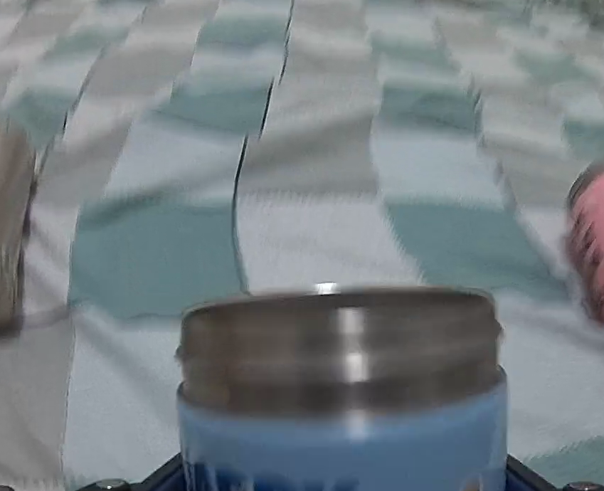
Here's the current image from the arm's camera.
* **point <440, 251> range from camera (meters):** 0.325
* **d(point <129, 270>, the blue cup located at <346, 457>) (meters):** 0.234
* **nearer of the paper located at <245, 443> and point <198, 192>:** Not in this picture
